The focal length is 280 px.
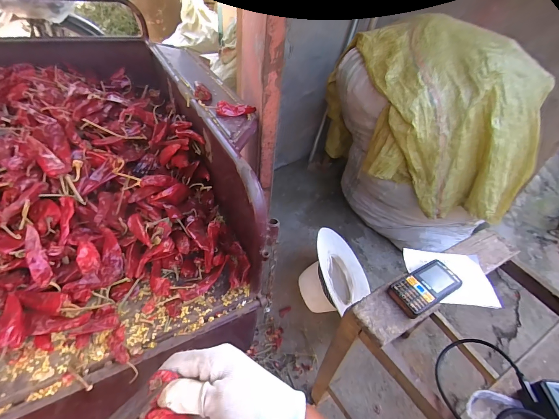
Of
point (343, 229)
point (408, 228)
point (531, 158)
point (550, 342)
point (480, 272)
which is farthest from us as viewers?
point (343, 229)

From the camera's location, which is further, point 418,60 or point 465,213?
point 465,213

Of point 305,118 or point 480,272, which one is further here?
point 305,118

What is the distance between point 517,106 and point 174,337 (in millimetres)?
974

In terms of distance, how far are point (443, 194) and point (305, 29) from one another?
0.76 m

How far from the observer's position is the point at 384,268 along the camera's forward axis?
1.01m

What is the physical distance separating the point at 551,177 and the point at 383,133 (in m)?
1.22

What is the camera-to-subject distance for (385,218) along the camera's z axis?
1.07 m

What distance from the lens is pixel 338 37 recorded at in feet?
3.79

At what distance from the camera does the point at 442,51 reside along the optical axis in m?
0.76

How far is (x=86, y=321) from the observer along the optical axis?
0.42 m

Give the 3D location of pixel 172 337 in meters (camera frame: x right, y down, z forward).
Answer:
(-0.164, 0.196, 0.435)

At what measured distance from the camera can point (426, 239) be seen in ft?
3.42

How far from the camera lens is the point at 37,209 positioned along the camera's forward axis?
471 mm

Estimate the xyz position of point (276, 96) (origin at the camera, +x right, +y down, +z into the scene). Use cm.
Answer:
(-0.5, -18.5, 46.4)

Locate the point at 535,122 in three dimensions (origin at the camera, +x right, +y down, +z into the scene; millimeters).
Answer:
(709, -242, 782)

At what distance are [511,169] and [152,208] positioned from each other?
0.94 meters

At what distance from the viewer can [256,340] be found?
2.676ft

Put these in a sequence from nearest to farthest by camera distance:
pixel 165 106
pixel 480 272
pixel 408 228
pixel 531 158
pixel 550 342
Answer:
pixel 550 342, pixel 480 272, pixel 165 106, pixel 531 158, pixel 408 228

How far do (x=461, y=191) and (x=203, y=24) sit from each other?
6.311 feet

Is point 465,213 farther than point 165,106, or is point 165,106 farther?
point 465,213

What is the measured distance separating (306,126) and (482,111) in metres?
0.75

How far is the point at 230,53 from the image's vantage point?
52.68 inches
